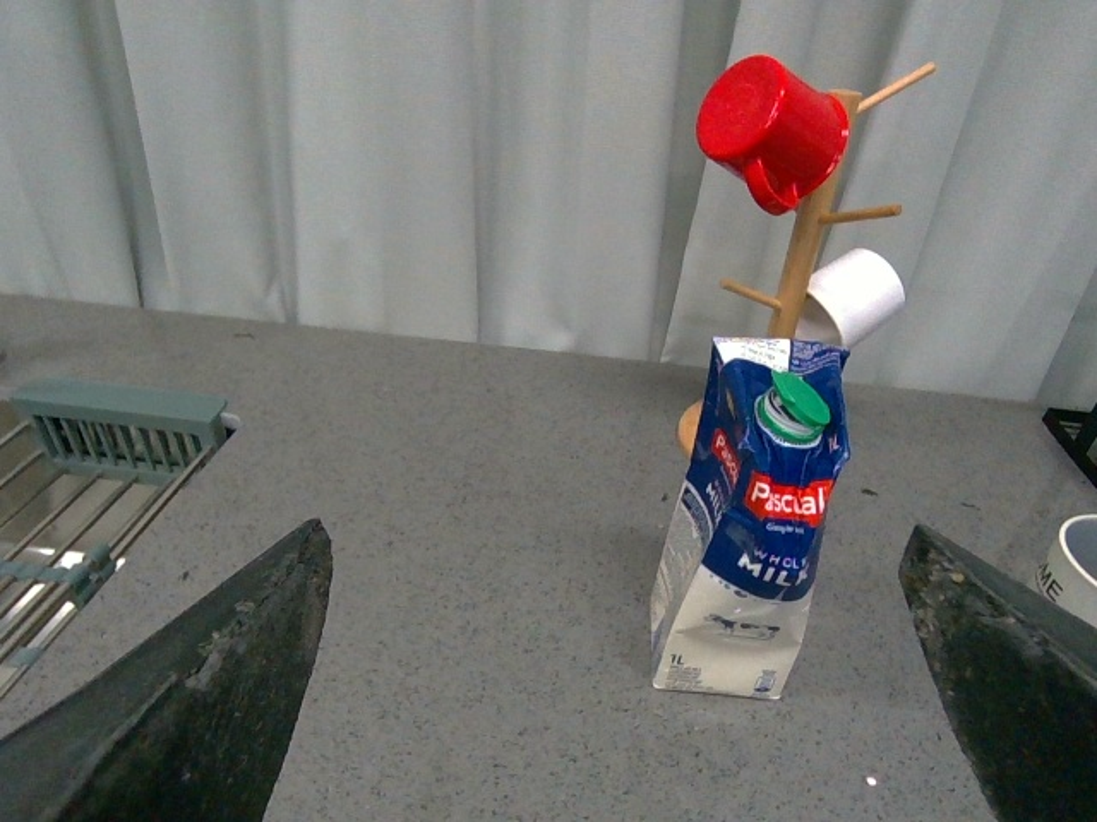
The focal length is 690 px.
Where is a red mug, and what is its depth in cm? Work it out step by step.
Location: (779, 132)
Opposite edges: (719, 77), (825, 177)
Size in the image = sqrt((825 - 719)**2 + (177 - 77)**2) = 146 px
Real size ~ 9.1 cm
Depth = focal length * real size / size in the image = 690 * 9.1 / 146 = 43.0 cm
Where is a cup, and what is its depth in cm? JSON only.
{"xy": [854, 291], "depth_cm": 51.6}
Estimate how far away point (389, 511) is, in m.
0.511
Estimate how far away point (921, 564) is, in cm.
9.6
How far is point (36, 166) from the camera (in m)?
0.683
